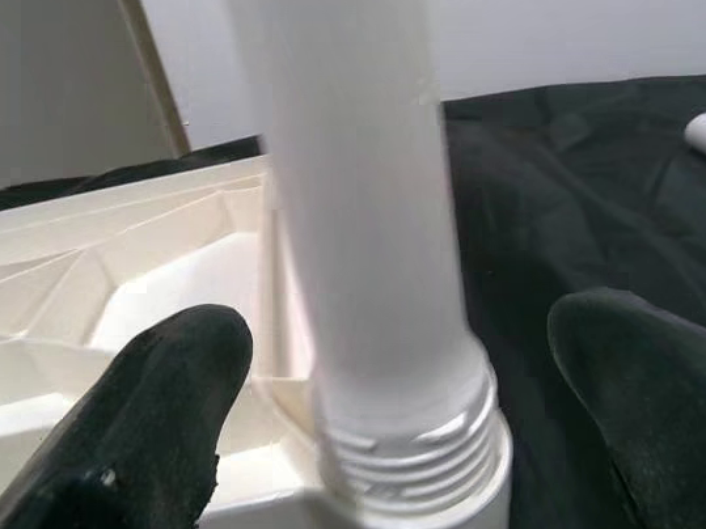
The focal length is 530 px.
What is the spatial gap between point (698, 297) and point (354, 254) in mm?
191

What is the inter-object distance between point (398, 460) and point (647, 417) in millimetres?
65

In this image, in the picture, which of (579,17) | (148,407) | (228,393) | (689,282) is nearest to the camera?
(148,407)

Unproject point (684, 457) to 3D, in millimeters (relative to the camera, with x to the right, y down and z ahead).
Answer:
(41, 24, 65)

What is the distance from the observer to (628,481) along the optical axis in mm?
79

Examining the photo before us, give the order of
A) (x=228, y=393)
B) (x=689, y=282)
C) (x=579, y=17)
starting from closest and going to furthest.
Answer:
(x=228, y=393), (x=689, y=282), (x=579, y=17)

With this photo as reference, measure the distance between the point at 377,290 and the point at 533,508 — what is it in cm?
9.6

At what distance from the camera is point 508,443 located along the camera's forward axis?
0.495ft

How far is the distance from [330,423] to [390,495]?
0.02 metres

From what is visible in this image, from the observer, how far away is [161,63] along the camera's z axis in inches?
24.92

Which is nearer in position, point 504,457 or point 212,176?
point 504,457

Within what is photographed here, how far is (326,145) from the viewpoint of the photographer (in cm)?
9.7

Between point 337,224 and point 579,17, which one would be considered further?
point 579,17

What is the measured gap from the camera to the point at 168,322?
0.09m

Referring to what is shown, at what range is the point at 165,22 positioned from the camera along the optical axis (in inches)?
23.92

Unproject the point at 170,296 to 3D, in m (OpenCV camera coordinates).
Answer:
(-0.103, 0.018, 0.299)

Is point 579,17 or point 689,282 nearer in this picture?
point 689,282

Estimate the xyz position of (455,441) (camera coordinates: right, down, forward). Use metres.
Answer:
(0.024, 0.042, 0.124)

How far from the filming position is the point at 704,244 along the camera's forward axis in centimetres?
25.9

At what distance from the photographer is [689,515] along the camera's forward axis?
0.06 metres

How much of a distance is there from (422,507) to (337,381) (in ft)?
0.13

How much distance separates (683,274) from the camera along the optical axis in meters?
0.24

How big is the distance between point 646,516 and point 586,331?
0.03m
